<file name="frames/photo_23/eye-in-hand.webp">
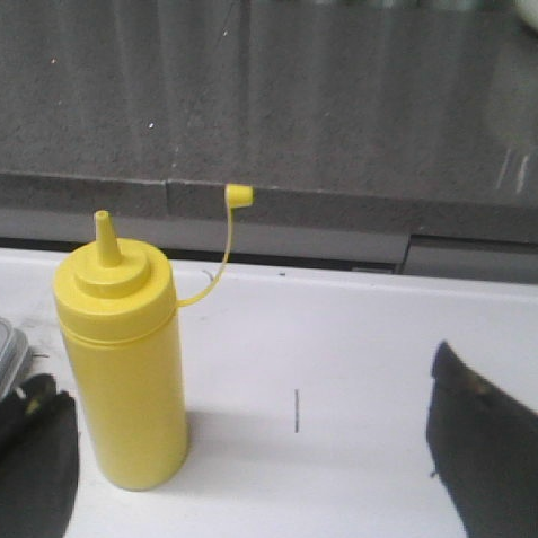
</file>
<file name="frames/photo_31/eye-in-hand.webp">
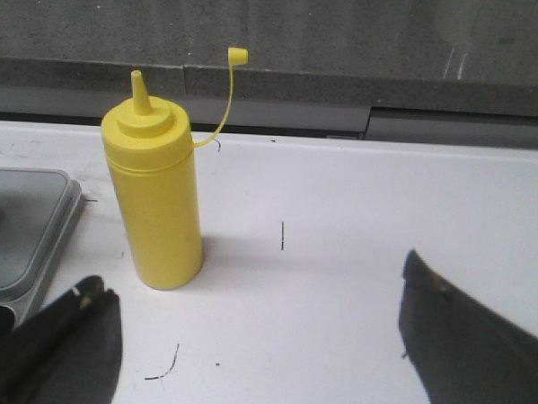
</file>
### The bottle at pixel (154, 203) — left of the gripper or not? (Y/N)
Y

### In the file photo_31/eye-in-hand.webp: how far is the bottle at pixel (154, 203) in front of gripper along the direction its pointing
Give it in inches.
Depth-wise, along the approach, the bottle at pixel (154, 203) lies in front of the fingers by 7.7 inches.

